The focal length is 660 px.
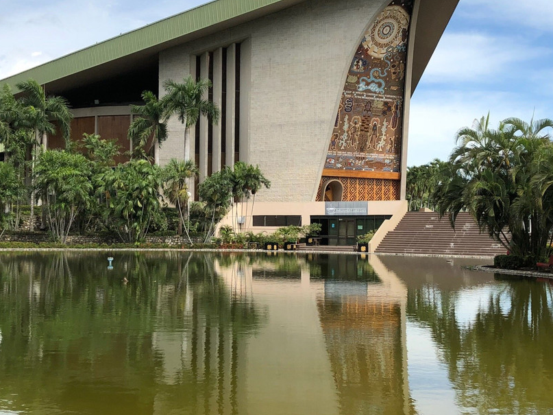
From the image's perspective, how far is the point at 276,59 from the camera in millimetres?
46613

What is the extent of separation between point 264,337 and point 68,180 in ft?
106

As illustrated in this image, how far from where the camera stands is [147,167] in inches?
1574

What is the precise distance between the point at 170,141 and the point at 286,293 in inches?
1459

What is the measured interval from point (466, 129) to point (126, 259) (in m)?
14.9

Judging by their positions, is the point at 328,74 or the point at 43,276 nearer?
the point at 43,276

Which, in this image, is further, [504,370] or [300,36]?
[300,36]

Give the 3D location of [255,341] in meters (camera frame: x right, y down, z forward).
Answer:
(-0.28, 1.78, 8.70)

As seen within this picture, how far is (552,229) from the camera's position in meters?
23.6

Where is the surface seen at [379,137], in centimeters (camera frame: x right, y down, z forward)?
(759, -516, 4867)

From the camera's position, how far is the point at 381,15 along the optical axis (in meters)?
45.0

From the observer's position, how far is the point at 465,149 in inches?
987

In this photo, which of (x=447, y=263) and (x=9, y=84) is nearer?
(x=447, y=263)

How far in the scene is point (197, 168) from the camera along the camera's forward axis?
4811 cm

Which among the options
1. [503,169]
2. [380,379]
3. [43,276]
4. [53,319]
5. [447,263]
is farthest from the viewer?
[447,263]

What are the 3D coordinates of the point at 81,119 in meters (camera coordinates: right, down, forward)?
(-16.72, -7.54, 56.23)

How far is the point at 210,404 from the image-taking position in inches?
231

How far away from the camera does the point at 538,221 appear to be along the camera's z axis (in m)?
23.0

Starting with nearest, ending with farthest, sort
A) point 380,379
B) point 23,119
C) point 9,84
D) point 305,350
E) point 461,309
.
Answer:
point 380,379 → point 305,350 → point 461,309 → point 23,119 → point 9,84

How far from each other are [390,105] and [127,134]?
2079 cm

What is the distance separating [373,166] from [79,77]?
23841 millimetres

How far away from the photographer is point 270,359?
767 centimetres

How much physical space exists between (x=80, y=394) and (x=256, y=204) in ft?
131
